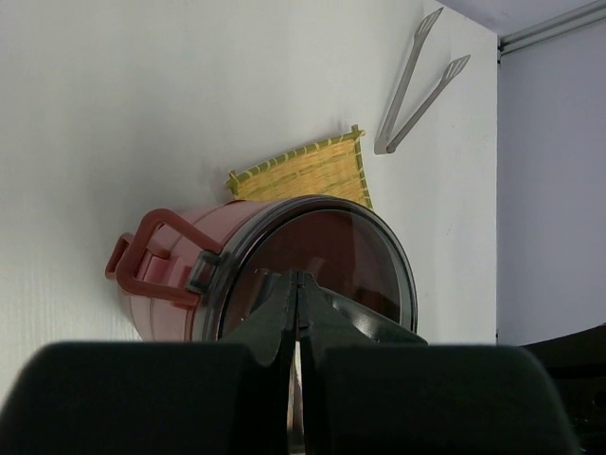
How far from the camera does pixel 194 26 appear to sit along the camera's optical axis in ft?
1.31

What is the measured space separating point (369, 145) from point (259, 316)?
19.56 inches

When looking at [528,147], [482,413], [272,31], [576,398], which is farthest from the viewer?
[528,147]

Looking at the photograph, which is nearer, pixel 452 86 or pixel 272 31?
pixel 272 31

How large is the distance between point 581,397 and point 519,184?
74.7 cm

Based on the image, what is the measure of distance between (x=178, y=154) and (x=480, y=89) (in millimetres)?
624

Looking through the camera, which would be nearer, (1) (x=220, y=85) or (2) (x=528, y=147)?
(1) (x=220, y=85)

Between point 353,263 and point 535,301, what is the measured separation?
2.479 feet

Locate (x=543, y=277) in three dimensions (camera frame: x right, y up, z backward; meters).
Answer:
(0.513, -0.099, -0.783)

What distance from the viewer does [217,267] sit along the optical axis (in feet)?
0.57

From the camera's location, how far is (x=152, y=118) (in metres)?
0.38

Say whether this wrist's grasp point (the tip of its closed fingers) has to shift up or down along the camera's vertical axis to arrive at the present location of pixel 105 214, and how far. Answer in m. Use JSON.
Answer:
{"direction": "up", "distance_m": 0.035}

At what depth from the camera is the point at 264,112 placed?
0.45 metres

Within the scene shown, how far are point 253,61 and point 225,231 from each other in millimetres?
323

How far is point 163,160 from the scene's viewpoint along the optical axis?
15.09 inches

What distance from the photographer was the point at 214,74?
41.3 centimetres

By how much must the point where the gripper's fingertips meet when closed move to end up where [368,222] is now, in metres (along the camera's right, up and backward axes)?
(0.039, 0.024, -0.067)

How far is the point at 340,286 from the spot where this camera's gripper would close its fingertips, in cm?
8.0

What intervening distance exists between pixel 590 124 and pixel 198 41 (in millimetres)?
736

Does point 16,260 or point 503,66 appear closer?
point 16,260

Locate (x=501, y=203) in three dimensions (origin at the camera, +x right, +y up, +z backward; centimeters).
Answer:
(45.7, 6.4, -85.1)

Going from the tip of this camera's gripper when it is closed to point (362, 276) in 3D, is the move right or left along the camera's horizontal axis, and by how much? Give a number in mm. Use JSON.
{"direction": "right", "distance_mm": 38}

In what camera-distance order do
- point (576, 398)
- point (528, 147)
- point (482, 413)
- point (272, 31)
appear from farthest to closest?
point (528, 147), point (272, 31), point (576, 398), point (482, 413)

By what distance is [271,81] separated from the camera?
0.46 m

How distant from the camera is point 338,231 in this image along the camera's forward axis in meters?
0.22

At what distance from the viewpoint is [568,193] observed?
2.429 feet

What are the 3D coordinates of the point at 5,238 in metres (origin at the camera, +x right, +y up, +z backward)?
(-0.254, -0.006, -0.310)
